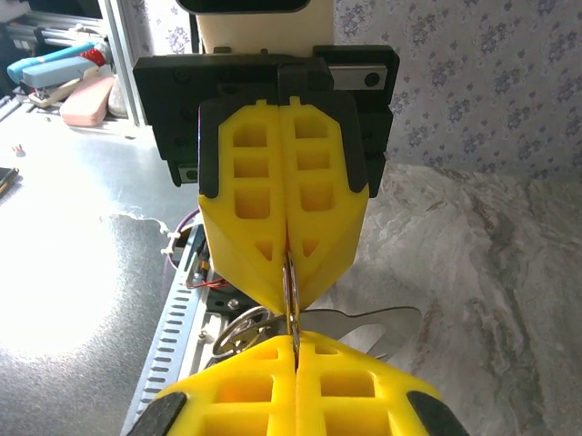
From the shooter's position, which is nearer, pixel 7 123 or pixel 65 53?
pixel 7 123

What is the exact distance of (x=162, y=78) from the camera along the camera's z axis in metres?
0.13

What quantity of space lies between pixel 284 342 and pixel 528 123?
2.554 feet

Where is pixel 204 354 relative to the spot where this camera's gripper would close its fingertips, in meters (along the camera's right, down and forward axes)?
(-0.099, 0.116, 0.301)

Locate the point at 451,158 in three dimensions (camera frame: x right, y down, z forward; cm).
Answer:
(33.4, -12.6, 74.1)

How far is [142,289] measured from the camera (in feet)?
1.46

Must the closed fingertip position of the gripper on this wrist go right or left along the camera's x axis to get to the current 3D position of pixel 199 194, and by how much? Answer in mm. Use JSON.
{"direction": "left", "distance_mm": 28}

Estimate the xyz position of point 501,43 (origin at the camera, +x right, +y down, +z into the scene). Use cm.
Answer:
(34.4, -28.9, 57.8)

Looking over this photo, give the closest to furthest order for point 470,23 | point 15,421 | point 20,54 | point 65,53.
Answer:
1. point 15,421
2. point 470,23
3. point 65,53
4. point 20,54

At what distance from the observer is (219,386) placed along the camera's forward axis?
6.9 centimetres

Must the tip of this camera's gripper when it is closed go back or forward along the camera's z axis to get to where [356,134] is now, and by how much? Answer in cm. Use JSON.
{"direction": "forward", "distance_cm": 2.0}

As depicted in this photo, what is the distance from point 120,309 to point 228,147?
0.39 meters

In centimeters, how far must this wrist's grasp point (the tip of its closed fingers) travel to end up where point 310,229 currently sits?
3.3

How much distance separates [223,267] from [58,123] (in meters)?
0.74

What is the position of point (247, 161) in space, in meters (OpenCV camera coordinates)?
(-0.013, -0.017, 0.108)

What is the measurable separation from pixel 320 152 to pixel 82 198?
54.8 centimetres

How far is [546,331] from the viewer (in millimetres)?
454

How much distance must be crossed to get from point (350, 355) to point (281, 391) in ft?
0.07

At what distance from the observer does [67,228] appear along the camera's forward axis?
0.50 meters

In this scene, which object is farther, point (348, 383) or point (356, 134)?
point (356, 134)

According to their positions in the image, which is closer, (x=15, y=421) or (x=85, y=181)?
(x=15, y=421)

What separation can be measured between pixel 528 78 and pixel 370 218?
0.38 meters

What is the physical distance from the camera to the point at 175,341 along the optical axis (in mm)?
403

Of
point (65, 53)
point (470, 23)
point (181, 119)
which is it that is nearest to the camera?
point (181, 119)

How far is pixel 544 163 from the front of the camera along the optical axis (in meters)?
0.74

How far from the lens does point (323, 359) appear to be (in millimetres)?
77

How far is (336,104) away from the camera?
11.8cm
